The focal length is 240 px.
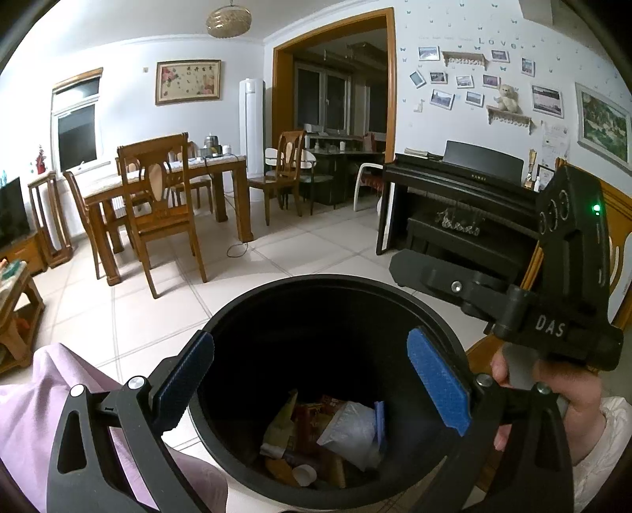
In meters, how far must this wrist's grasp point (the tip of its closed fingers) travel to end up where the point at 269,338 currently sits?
0.201

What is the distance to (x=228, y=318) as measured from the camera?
0.258 meters

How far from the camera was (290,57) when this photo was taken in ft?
9.194

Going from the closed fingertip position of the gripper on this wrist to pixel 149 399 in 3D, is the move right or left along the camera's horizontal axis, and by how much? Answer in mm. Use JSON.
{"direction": "left", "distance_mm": 57}

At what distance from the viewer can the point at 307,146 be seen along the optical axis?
3.569 m

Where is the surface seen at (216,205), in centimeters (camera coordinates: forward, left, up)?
(253.7, 105.9, 65.9)

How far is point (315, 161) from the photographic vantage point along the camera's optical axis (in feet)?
8.317

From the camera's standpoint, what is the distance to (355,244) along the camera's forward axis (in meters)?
2.162

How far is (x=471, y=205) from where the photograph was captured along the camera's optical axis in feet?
3.729

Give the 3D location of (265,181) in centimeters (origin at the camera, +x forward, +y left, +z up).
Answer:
(255.3, 50.0, 90.9)

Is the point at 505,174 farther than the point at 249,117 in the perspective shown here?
No

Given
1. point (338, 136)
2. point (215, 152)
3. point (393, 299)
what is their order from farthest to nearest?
point (338, 136) → point (215, 152) → point (393, 299)

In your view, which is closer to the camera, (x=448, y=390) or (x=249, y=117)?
(x=448, y=390)

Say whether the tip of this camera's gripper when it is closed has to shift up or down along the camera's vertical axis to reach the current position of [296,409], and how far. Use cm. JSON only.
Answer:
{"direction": "down", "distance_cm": 21.6}

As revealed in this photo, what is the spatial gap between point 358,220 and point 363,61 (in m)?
2.893

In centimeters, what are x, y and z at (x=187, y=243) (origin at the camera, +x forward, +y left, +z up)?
(210.3, 116.9, 19.7)

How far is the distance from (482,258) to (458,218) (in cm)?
25.5

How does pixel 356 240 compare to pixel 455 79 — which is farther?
pixel 356 240

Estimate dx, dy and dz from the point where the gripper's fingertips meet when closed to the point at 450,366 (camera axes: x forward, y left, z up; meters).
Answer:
(-0.050, -0.056, -0.006)

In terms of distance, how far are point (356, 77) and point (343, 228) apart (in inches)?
147.54

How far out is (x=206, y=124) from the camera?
9.341ft

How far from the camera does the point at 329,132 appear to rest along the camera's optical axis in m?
3.974

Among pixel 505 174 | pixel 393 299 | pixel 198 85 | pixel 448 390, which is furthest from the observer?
pixel 198 85

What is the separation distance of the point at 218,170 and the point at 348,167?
6.574ft

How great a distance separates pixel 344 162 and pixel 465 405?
3.469 meters

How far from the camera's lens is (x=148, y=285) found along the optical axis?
1494mm

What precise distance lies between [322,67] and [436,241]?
13.565 feet
